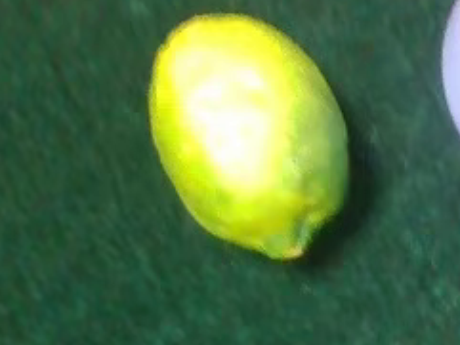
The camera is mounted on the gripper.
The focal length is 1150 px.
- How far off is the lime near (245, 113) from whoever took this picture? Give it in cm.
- It's about 36.8 cm away.
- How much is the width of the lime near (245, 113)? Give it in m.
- It measures about 0.059 m.
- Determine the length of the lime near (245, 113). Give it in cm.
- About 8.7 cm, I think.
